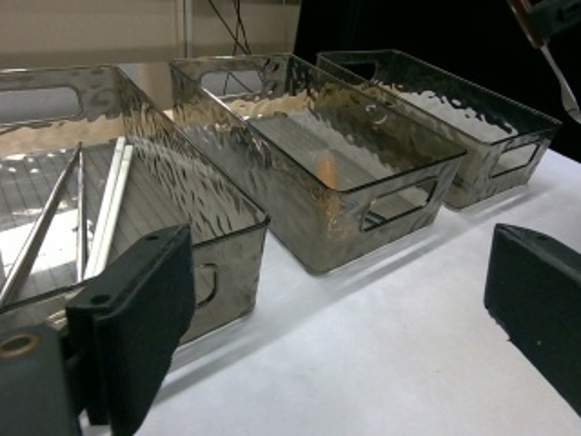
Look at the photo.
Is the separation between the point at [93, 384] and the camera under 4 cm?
Nope.
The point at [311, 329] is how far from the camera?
25.4 cm.
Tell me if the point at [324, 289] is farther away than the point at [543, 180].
Nope.
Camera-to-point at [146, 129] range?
34.3 cm.
